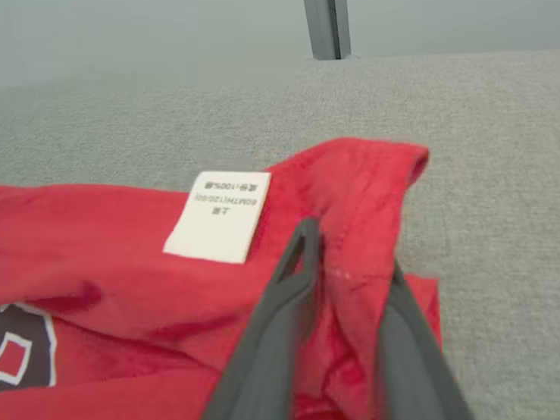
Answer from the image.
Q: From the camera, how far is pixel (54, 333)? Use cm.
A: 14.5
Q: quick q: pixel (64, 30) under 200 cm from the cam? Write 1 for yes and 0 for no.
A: 1
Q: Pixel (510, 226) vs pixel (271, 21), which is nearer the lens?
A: pixel (510, 226)
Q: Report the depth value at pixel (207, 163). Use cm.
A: 21.9
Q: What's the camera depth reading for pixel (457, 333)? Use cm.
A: 11.9
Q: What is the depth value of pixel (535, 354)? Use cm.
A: 10.8
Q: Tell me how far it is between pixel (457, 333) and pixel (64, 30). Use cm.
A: 80.7
